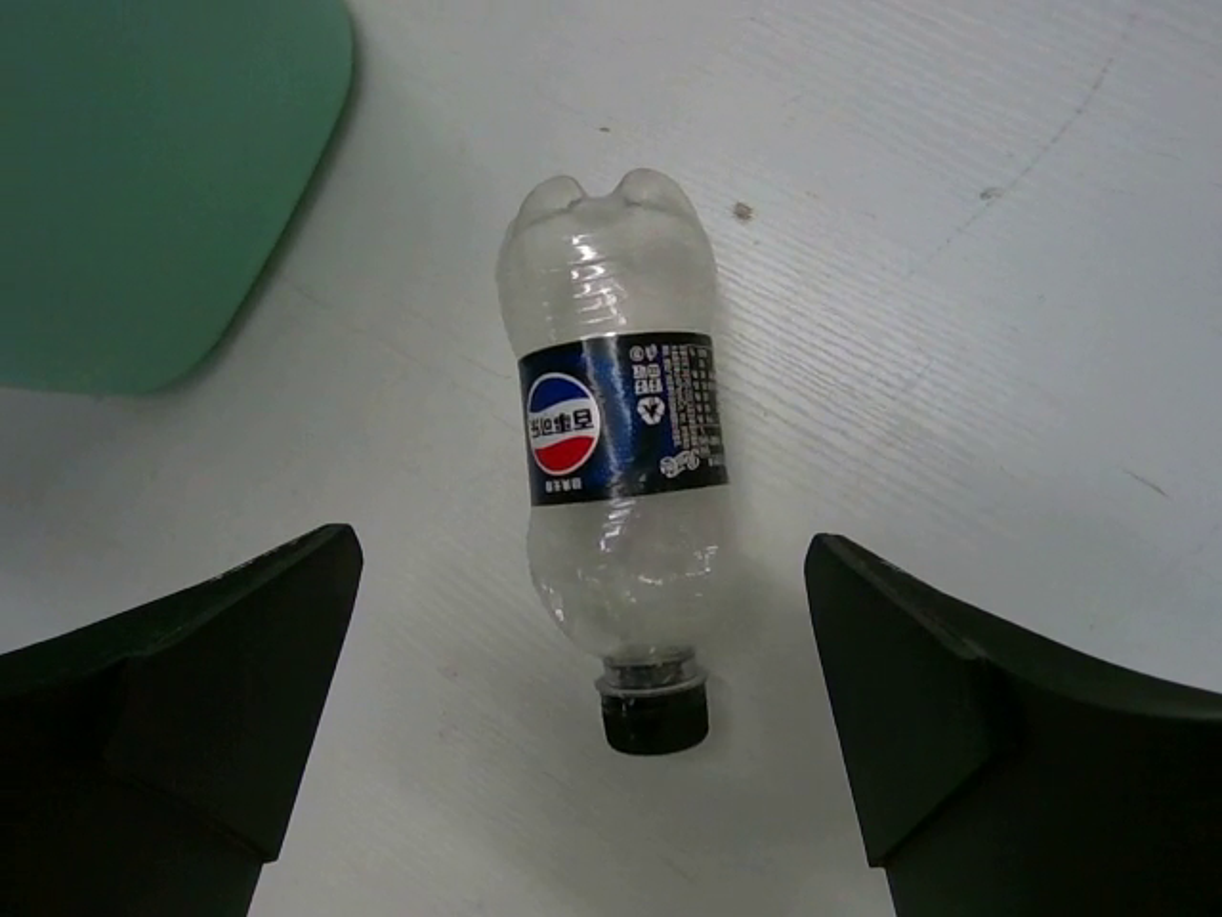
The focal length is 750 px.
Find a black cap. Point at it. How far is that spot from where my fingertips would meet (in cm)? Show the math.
Where the fingertips would meet: pixel (579, 553), depth ≈ 14.9 cm
Black cap: pixel (653, 717), depth ≈ 20.4 cm
Forward = object depth - fingertip depth = 20.4 - 14.9 = 5.5 cm
Right of the fingertips ≈ 1.8 cm
Down from the fingertips ≈ 5.1 cm
Straight-line distance = √(forward² + right² + down²) = √(5.5² + 1.8² + 5.1²) = 7.7 cm
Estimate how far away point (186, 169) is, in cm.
20.9
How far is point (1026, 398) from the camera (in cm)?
21.7
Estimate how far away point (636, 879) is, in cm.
24.0
